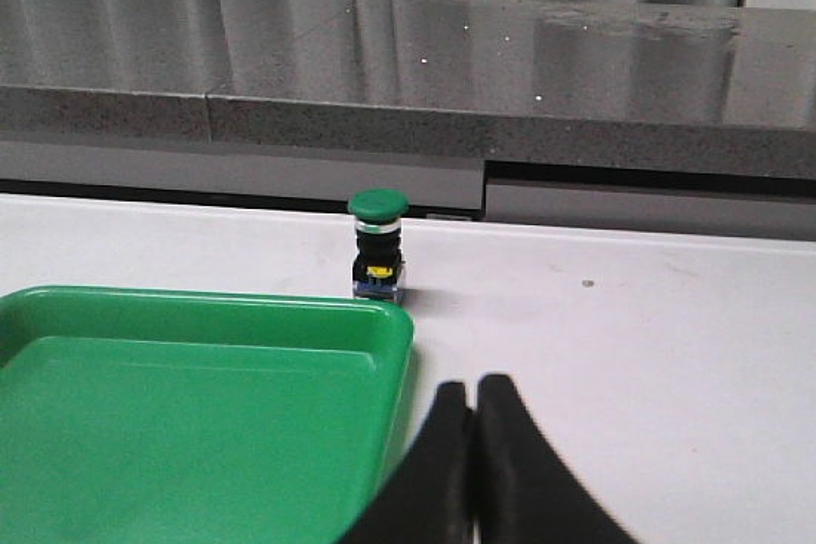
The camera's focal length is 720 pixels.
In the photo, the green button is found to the left of the gripper.
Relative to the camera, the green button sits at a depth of 45.8 cm.
